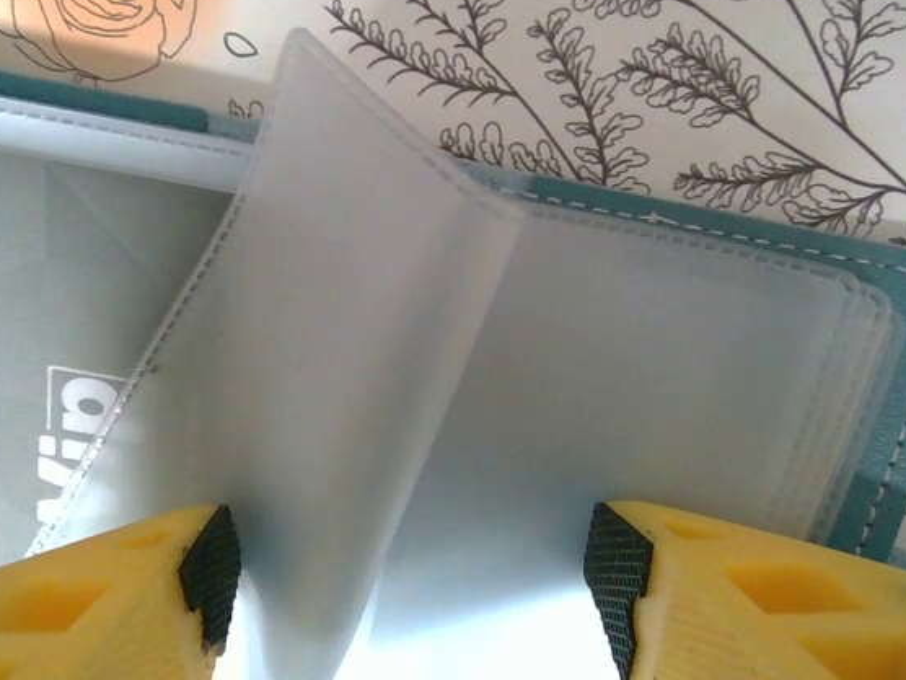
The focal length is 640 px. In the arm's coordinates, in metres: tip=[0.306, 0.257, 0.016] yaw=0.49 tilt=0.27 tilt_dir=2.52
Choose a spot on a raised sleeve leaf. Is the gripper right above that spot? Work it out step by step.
Raised sleeve leaf: at (357, 322)
Where the gripper would land: (418, 530)
Offset right in the image ~ -0.008 m
Offset up in the image ~ 0.032 m
Image right, in the arm's axes = (cos(yaw), sin(yaw)) = (cos(0.49), sin(0.49)) = (0.882, 0.471)
Image up, in the arm's axes = (-sin(yaw), cos(yaw)) = (-0.471, 0.882)
Move = offset right * image right + offset up * image up = -0.008 * (0.882, 0.471) + 0.032 * (-0.471, 0.882) = (-0.022, 0.024) m
New position = tip + move = (0.306, 0.257) + (-0.022, 0.024) = (0.284, 0.281) m
Distance to move = sqrt((-0.022)**2 + 0.024**2) = 0.033 m
Lined up (within 0.02 m)? 0.033 >= 0.02, so no
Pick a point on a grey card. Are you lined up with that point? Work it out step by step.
Grey card: at (31, 322)
Where the gripper would land: (418, 530)
Offset right in the image ~ -0.053 m
Offset up in the image ~ 0.033 m
Image right, in the arm's axes = (cos(yaw), sin(yaw)) = (cos(0.49), sin(0.49)) = (0.882, 0.471)
Image up, in the arm's axes = (-sin(yaw), cos(yaw)) = (-0.471, 0.882)
Move = offset right * image right + offset up * image up = -0.053 * (0.882, 0.471) + 0.033 * (-0.471, 0.882) = (-0.062, 0.004) m
New position = tip + move = (0.306, 0.257) + (-0.062, 0.004) = (0.244, 0.261) m
Distance to move = sqrt((-0.062)**2 + 0.004**2) = 0.062 m
Lined up (within 0.02 m)? 0.062 >= 0.02, so no
